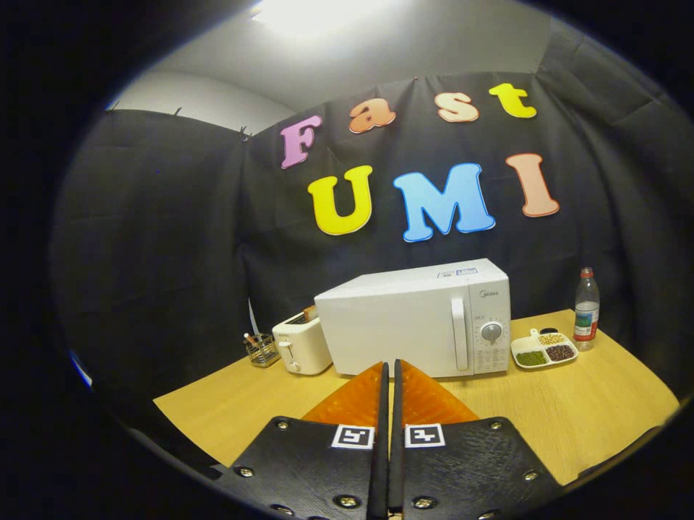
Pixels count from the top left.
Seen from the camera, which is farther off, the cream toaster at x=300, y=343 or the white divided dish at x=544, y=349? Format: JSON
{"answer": "cream toaster"}
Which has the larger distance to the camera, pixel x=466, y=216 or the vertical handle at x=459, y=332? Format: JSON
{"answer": "pixel x=466, y=216"}
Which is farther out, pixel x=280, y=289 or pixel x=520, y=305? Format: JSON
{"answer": "pixel x=280, y=289"}
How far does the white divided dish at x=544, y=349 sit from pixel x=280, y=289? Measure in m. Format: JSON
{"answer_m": 1.018}
